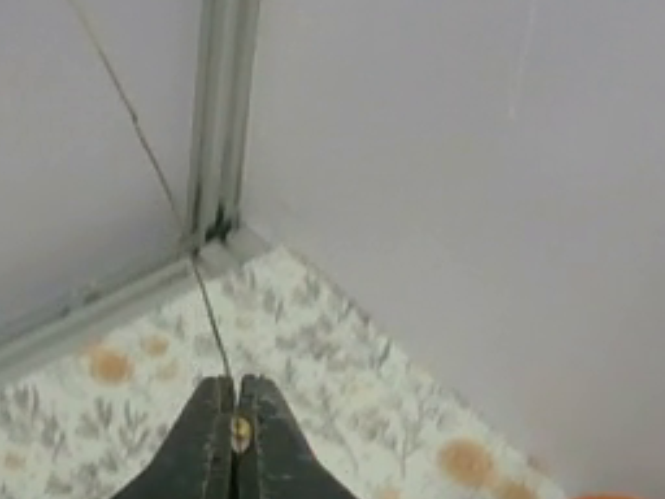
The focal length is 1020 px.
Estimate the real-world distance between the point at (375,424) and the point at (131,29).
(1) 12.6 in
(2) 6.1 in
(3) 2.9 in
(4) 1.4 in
1
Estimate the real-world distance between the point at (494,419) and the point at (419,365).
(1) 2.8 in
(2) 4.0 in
1
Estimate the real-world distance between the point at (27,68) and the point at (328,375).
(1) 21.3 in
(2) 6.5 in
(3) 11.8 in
3
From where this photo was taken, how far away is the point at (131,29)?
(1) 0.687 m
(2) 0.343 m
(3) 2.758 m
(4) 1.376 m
1
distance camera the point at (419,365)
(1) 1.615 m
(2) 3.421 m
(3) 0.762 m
3
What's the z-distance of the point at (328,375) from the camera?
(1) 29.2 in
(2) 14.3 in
1
